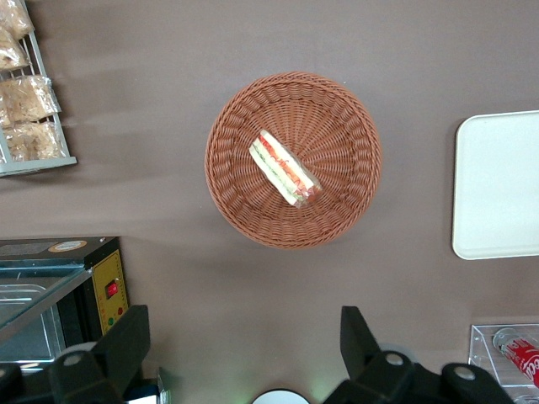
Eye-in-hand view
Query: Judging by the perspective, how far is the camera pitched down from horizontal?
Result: about 78°
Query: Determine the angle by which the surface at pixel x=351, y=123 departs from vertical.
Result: about 31°
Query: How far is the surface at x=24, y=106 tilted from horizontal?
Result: about 13°
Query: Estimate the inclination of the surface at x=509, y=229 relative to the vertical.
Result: about 90°
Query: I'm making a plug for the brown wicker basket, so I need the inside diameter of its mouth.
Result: about 10.8in
